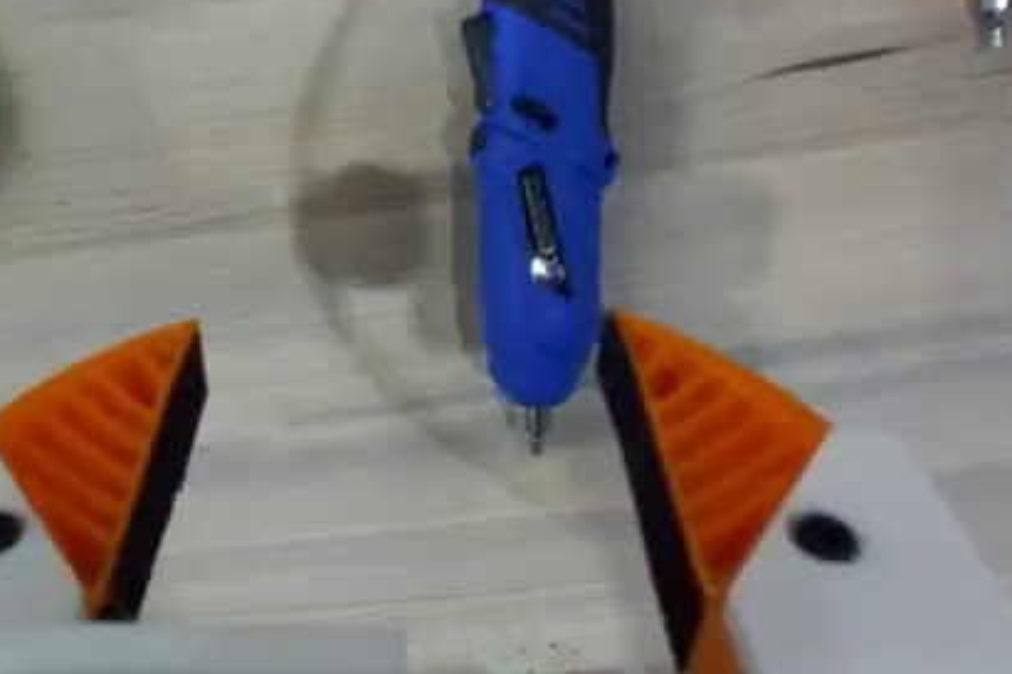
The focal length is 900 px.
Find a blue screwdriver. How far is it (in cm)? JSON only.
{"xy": [541, 30], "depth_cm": 31.8}
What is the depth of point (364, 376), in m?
0.39
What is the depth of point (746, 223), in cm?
36.8
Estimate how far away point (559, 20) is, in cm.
31.7
